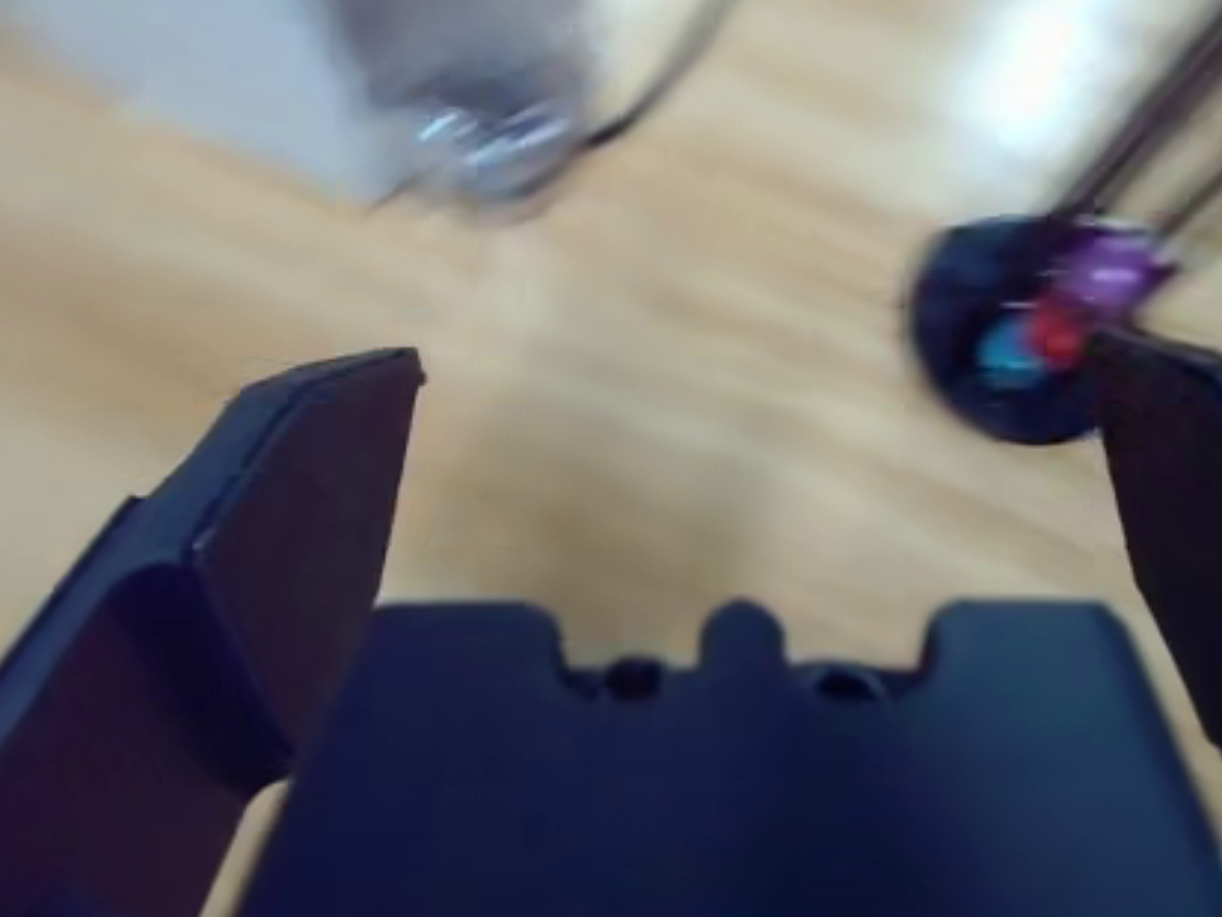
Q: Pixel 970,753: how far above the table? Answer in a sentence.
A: It's 295 millimetres up.
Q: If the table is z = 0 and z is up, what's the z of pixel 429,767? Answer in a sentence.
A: Its height is 291 millimetres.
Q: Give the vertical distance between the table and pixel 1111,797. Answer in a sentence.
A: It's 297 millimetres up.
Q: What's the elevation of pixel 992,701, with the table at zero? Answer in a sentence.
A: It's 293 millimetres up.
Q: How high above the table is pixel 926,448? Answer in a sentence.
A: It's 0 millimetres up.
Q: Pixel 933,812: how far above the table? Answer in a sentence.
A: Its height is 296 millimetres.
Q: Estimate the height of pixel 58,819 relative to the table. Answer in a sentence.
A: It's 276 millimetres up.
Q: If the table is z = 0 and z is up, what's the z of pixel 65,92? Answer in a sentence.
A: It's 0 millimetres up.
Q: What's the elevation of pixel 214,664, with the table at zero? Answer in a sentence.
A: It's 264 millimetres up.
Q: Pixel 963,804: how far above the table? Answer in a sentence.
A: It's 296 millimetres up.
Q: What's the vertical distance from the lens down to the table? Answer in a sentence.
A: It's 347 millimetres up.
